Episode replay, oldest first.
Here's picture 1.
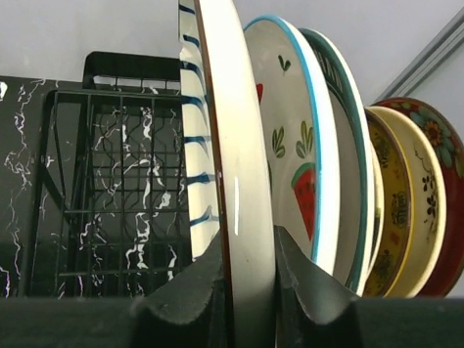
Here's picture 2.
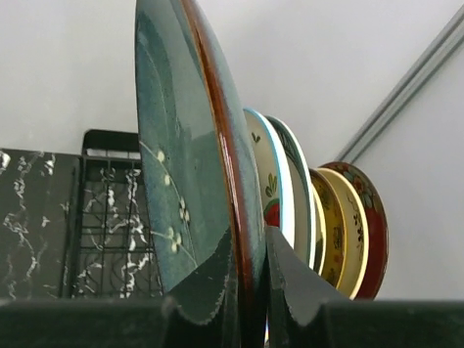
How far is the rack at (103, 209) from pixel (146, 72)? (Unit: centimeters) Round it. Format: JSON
{"result_cm": 44}
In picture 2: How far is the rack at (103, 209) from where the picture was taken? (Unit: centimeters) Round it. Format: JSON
{"result_cm": 63}
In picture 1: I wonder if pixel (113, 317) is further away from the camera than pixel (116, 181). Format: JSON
{"result": false}
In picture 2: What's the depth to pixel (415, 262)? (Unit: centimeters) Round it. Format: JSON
{"result_cm": 58}
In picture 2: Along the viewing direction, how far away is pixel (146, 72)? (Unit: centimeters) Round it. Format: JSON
{"result_cm": 23}
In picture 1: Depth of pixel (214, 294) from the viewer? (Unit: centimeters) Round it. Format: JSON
{"result_cm": 8}
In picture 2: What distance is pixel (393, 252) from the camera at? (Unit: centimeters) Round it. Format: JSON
{"result_cm": 63}
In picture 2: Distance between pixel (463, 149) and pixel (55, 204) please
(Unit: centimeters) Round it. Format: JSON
{"result_cm": 61}
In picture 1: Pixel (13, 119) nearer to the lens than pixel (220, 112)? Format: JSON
{"result": false}
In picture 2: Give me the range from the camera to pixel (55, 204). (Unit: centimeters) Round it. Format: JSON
{"result_cm": 61}
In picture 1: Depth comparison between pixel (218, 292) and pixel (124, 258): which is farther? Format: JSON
{"result": "pixel (124, 258)"}
